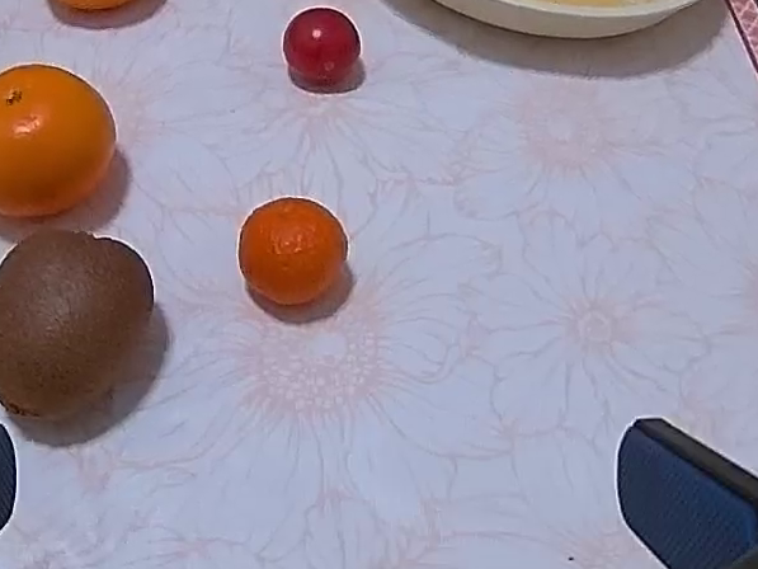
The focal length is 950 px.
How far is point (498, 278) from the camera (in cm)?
33.3
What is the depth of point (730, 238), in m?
0.35
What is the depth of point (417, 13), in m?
0.42
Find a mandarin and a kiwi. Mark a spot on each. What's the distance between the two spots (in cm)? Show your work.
Mandarin: pixel (293, 250), depth ≈ 30.6 cm
Kiwi: pixel (65, 320), depth ≈ 27.4 cm
Offset in the image plane ≈ 7.0 cm
Depth offset = 30.6 - 27.4 = 3.2 cm
Total distance = √(offset in the image plane² + depth offset²) = √(7.0² + 3.2²) = 7.7 cm
